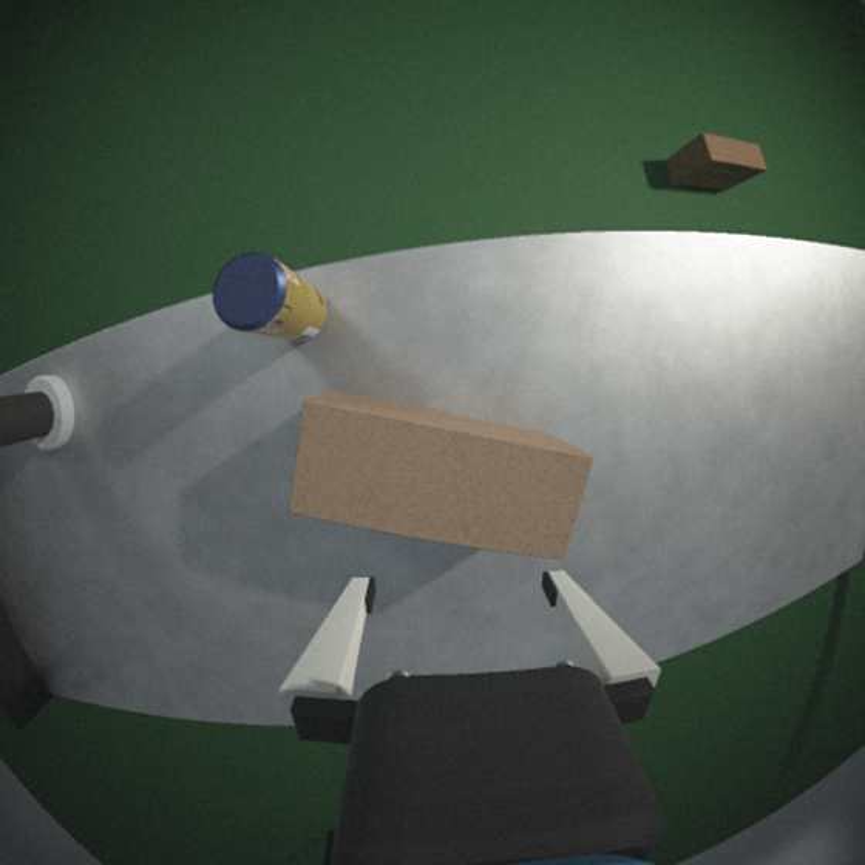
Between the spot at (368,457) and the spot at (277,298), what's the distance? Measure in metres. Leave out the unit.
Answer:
0.122
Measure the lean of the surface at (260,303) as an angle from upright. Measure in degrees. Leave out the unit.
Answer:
90
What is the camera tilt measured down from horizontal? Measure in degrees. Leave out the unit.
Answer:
81
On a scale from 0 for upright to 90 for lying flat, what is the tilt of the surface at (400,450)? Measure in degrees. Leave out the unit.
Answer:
90
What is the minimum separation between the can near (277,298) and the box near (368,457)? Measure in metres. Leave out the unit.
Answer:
0.053
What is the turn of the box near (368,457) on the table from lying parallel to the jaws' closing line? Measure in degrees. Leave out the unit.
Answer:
12
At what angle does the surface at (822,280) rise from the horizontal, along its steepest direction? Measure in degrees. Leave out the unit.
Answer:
0
